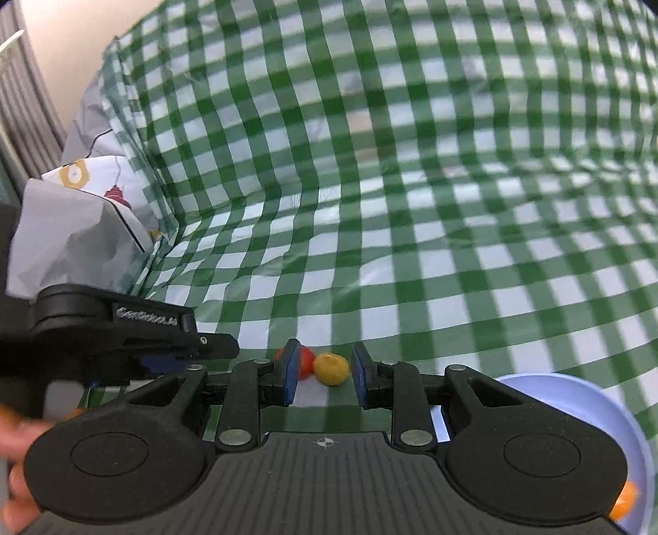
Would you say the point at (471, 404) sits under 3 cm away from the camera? No.
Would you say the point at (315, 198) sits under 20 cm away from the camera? No.
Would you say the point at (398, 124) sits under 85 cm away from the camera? Yes.
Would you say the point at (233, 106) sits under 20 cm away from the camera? No.
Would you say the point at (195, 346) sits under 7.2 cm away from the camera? No.
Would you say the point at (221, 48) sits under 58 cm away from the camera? Yes.
